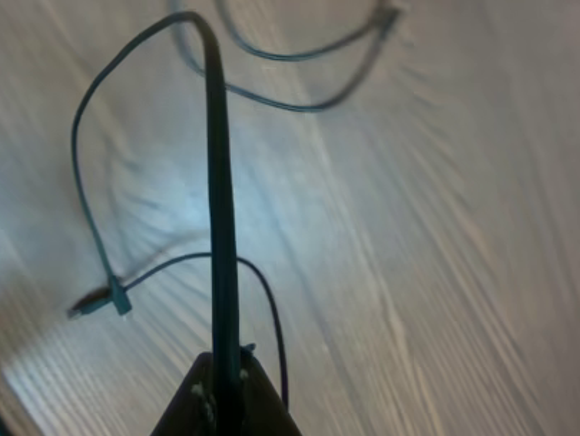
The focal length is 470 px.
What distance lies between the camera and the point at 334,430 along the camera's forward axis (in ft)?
1.605

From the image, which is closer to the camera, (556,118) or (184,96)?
(184,96)

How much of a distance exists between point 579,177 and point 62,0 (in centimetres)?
55.4

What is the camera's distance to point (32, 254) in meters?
0.361

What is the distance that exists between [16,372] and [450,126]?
46.3 cm

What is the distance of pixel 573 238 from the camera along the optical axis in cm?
56.5

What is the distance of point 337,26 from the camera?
426mm

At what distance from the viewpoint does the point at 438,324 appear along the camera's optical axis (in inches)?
20.29

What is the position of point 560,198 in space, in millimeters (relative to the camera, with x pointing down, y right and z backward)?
(-22, 295, -549)

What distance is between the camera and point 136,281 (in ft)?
1.297

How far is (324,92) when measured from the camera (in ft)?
1.414

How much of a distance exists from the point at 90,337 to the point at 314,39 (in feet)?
1.081

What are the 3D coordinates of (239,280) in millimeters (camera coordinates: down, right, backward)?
(57, -47, -429)

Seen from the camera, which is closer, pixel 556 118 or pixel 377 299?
pixel 377 299

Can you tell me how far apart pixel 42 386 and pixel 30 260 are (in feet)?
0.368

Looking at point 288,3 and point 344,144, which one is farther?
point 344,144

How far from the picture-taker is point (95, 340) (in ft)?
1.278

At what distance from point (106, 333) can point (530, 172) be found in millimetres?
462

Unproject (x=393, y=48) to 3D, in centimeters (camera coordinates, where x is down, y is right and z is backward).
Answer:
(-16.0, 9.5, -45.0)

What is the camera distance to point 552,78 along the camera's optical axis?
20.52 inches

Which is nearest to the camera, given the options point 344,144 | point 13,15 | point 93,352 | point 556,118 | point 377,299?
point 13,15

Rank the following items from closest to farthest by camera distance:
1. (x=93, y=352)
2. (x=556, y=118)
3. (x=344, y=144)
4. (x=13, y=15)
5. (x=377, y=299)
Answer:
(x=13, y=15) → (x=93, y=352) → (x=344, y=144) → (x=377, y=299) → (x=556, y=118)

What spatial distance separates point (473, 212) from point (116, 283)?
0.365 m
